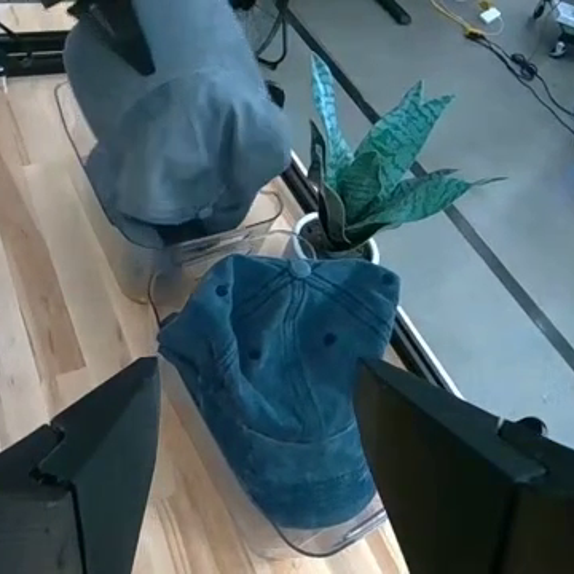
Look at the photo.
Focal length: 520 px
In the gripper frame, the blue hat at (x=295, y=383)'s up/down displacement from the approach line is 15.8 cm down.
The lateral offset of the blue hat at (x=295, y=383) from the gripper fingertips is 5.1 cm right.
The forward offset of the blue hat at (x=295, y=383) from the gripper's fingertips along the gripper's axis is 25.9 cm.
